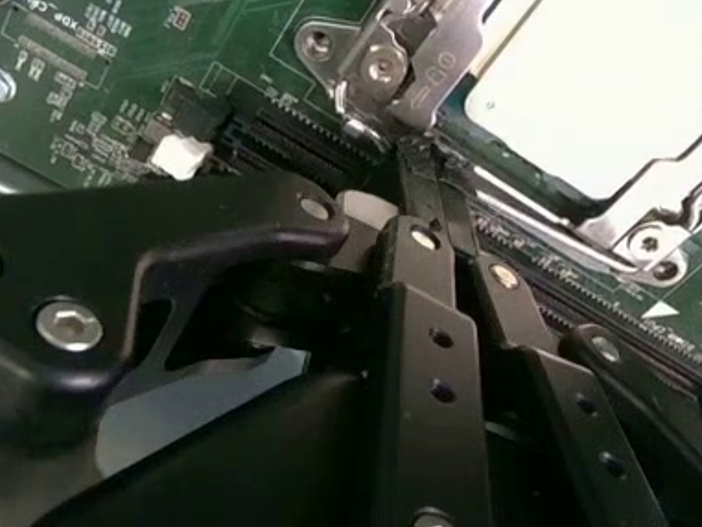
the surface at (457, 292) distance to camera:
0.12 metres
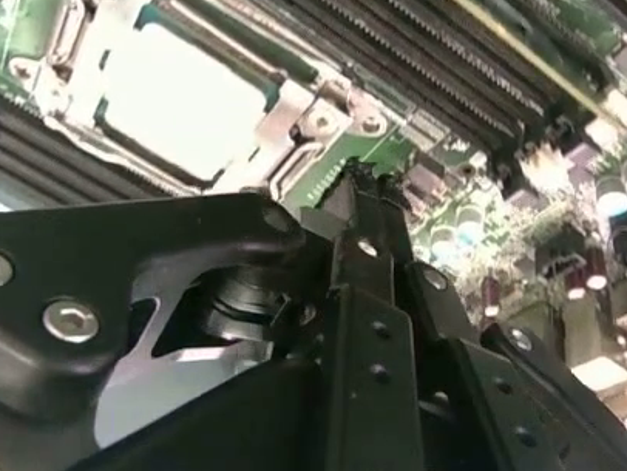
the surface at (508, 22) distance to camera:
0.14 metres
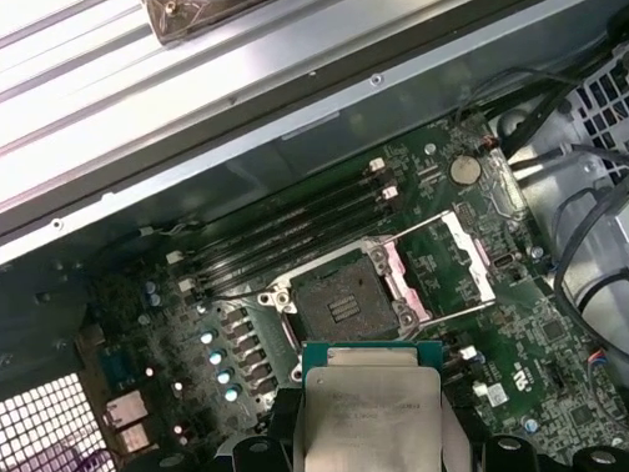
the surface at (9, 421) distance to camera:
0.25 metres
